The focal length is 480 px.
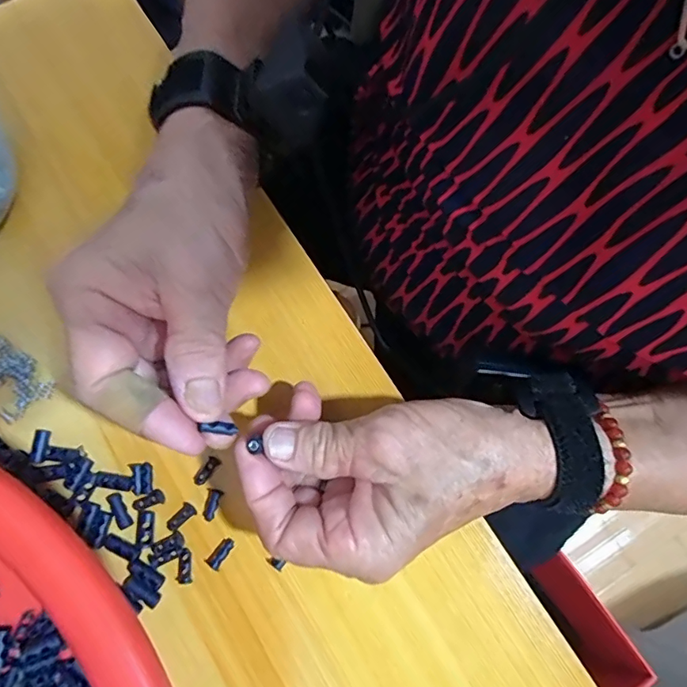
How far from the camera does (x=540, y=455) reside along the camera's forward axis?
20.9 cm

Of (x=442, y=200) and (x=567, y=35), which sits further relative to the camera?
(x=442, y=200)

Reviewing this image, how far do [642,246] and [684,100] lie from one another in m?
0.051

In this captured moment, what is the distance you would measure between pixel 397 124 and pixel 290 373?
0.507 ft

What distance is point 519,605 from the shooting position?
257 millimetres

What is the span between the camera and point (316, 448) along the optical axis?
0.213 meters

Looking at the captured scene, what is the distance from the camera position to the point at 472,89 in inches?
9.16

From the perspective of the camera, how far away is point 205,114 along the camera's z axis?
8.67 inches

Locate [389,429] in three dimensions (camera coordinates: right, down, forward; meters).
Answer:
(0.019, 0.036, 0.201)

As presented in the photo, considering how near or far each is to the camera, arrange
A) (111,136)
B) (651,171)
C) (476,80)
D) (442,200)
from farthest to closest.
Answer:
(111,136) → (442,200) → (476,80) → (651,171)

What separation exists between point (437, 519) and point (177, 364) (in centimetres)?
12.6

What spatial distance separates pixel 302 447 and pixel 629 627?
29.79 inches

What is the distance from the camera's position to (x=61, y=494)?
259mm

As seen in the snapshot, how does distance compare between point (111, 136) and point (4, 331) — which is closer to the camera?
point (4, 331)

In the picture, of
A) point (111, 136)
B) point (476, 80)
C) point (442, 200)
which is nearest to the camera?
point (476, 80)

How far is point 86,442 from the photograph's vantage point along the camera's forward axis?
0.886ft

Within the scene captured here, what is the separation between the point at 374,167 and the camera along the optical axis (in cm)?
32.7

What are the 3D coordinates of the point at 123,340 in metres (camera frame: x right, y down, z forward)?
(-0.090, -0.001, 0.193)

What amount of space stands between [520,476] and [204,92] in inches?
8.75

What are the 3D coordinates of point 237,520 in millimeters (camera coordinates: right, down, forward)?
(-59, 98, 261)

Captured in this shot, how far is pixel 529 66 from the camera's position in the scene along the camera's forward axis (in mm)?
211

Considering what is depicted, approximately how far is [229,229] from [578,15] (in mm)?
160
